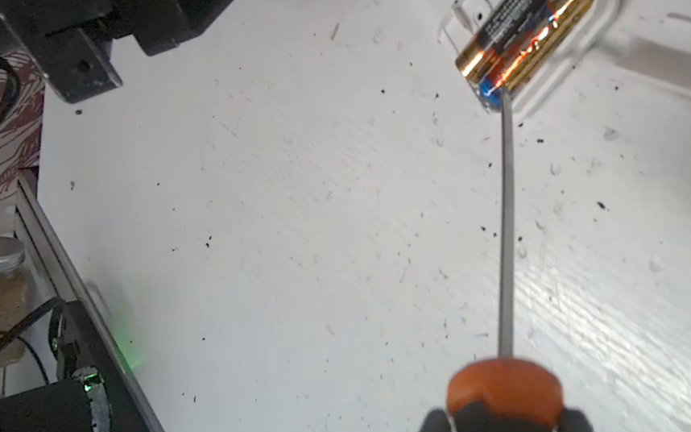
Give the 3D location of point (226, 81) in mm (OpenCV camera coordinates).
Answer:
(-60, -70, 317)

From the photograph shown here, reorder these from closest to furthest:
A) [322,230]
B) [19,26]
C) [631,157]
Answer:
[631,157]
[19,26]
[322,230]

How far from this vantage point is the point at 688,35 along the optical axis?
114mm

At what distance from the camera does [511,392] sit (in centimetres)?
8.5

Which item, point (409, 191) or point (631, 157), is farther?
point (409, 191)

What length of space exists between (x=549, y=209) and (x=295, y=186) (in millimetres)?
140

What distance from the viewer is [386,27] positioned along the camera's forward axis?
0.680 feet

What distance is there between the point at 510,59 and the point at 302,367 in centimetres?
18.5

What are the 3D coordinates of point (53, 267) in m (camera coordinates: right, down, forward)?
(-0.259, 0.038, 0.627)

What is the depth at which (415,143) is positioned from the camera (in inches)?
7.96

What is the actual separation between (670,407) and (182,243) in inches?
12.17

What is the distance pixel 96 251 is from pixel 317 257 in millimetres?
314

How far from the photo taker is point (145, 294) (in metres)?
0.44

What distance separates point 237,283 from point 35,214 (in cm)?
42.7

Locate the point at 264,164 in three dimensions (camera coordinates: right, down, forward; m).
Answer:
(-0.037, -0.026, 0.293)

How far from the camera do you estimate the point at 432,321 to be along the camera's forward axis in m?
0.21

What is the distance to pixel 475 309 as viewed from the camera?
0.619 ft

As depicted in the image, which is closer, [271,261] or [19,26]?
[19,26]

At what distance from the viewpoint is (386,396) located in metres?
0.23

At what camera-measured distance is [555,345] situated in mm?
164

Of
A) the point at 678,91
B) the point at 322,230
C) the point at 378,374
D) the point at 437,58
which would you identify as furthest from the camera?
the point at 322,230

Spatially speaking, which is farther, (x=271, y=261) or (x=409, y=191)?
(x=271, y=261)

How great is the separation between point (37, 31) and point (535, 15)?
0.13 metres
